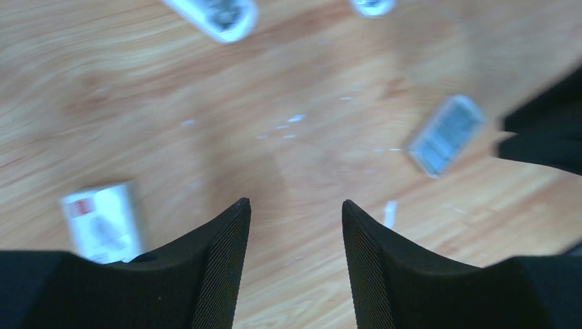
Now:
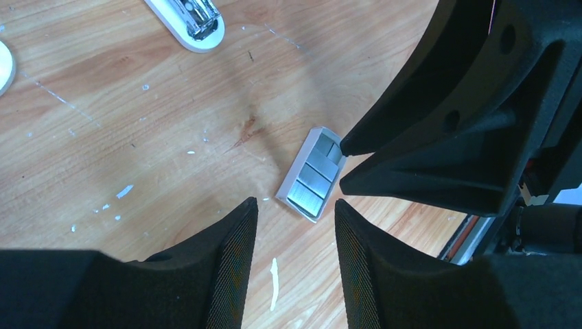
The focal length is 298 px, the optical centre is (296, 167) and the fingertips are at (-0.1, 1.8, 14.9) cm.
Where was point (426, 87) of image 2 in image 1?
out of view
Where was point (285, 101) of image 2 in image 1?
[431, 68]
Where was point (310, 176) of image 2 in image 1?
[437, 138]
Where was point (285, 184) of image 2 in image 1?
[415, 140]
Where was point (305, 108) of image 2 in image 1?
[447, 77]
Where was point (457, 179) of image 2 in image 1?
out of view
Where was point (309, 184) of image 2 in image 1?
[435, 144]
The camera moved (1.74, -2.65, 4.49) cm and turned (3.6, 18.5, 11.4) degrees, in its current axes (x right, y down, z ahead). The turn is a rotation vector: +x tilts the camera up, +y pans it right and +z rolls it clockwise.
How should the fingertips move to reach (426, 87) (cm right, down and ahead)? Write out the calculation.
Same point in image 1: out of view, so can't triangulate
Estimated depth: about 14.6 cm
Right of the camera: about 6.5 cm
Down from the camera: about -4.0 cm
From the fingertips = (right, down, depth) - fingertips = (6.5, -4.0, 14.6) - (-0.1, 1.8, 14.9) = (6.6, -5.8, -0.3) cm
Is that point where the fingertips would close? no
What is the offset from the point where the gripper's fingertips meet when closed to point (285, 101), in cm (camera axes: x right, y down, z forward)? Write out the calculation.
Same point in image 1: (431, 68)
Lens distortion: small
Corrected for the turn = (431, 68) rotated by (-3.6, -18.5, -11.4) degrees = (308, 82)
Disparity in x = 308 - 285 = 23 px
Pixels from centre = 308 - 296 = 12 px
Depth = (focal length * move right - pixels from centre * move ahead) / disparity = (298 * 1.74 - 12 * 4.49) / 23 = (518.52 - 53.88) / 23 = 464.64 / 23 = 20.2 cm
Right of the camera = (x - centre x) * depth / focal length = (285 - 296) * 20.2 / 298 = -0.7 cm
Down from the camera = (y - centre y) * depth / focal length = (101 - 167) * 20.2 / 298 = -4.5 cm
From the fingertips = (right, down, depth) - fingertips = (-0.7, -4.5, 20.2) - (-0.1, 1.8, 14.9) = (-0.6, -6.3, 5.3) cm
Is that point where the fingertips would close? no
